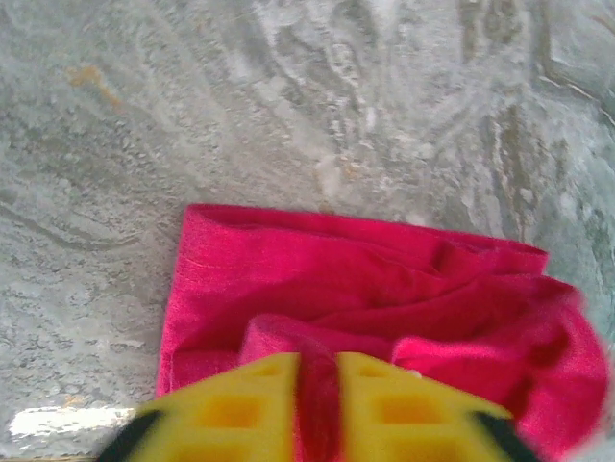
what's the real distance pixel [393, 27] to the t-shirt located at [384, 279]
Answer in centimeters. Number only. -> 11.2
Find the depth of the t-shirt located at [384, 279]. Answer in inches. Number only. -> 7.0
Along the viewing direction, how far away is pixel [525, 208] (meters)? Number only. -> 0.249
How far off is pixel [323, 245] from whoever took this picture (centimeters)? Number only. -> 15.6
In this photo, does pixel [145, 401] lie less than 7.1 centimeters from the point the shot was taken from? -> no
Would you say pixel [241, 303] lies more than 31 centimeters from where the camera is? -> no
